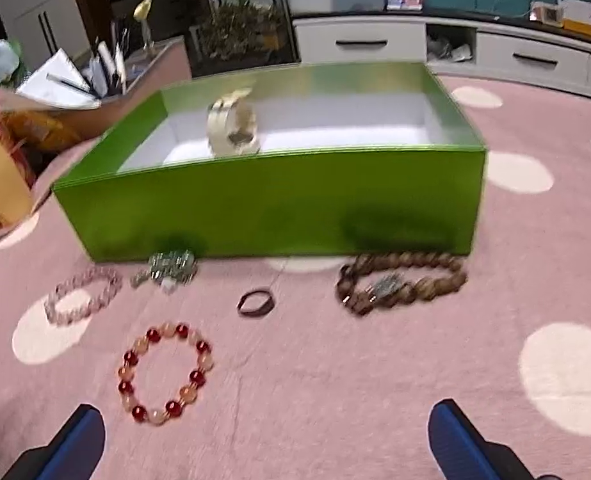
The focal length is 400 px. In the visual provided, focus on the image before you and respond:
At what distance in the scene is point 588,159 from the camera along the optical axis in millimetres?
322

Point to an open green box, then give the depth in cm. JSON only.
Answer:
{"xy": [275, 205], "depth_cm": 22.7}

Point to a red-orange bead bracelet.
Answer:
[166, 374]

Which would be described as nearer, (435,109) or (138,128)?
(435,109)

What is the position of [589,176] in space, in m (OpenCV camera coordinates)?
(0.279, -0.070, 0.296)

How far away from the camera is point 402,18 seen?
1.536 metres

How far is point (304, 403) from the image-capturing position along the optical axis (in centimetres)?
17.2

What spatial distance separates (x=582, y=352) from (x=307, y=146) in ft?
0.964

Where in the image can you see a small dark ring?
(255, 302)

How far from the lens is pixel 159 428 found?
0.167 meters

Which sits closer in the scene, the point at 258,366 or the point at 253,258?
the point at 258,366

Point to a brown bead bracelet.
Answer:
(403, 278)

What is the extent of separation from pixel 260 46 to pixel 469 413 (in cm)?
206.3

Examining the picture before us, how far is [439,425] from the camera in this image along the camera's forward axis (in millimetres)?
99

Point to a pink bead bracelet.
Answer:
[82, 294]

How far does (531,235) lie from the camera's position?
0.242 m

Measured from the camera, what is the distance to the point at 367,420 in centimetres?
16.1

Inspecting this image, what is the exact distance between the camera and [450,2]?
167.4 centimetres

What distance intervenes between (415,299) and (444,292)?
0.018 meters

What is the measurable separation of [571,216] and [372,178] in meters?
0.182

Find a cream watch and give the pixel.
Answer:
(234, 125)

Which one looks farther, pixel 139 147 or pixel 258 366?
pixel 139 147

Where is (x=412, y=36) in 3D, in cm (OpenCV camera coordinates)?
(53.8, -94.3, 158.4)
